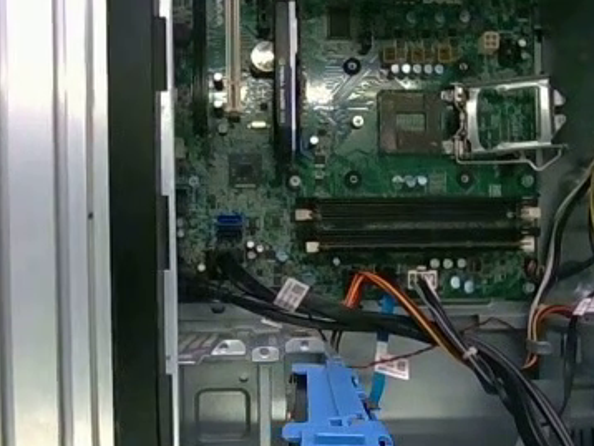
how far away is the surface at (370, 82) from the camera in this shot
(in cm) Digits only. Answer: 44.7
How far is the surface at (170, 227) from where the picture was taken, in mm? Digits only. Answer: 282
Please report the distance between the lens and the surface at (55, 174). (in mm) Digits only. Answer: 449
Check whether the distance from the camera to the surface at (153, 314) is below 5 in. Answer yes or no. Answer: No
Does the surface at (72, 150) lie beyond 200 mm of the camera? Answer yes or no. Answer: Yes
